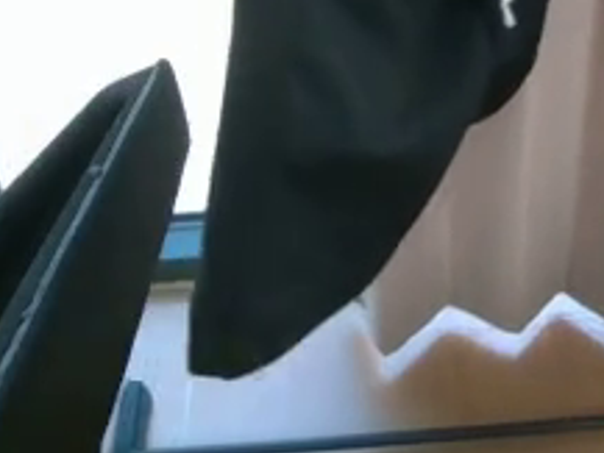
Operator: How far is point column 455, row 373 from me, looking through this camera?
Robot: 143.6cm
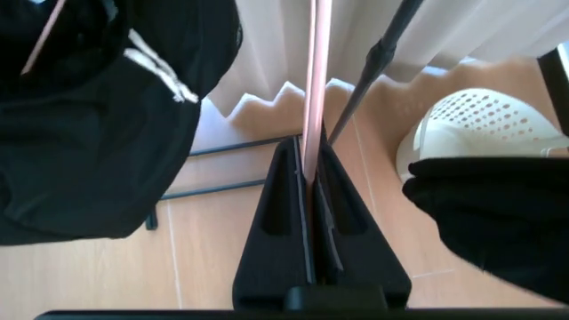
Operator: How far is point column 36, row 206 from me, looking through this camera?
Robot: 30.6cm
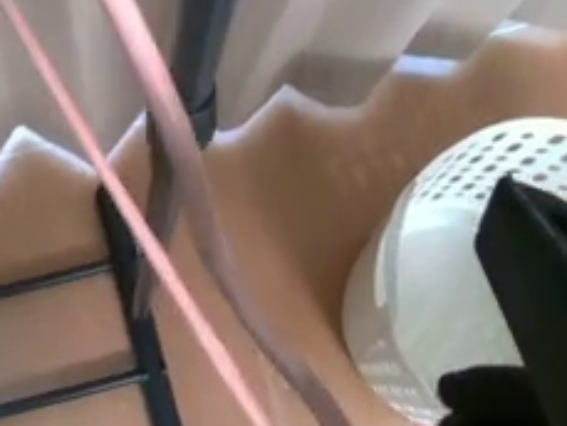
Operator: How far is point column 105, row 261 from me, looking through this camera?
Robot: 119.0cm
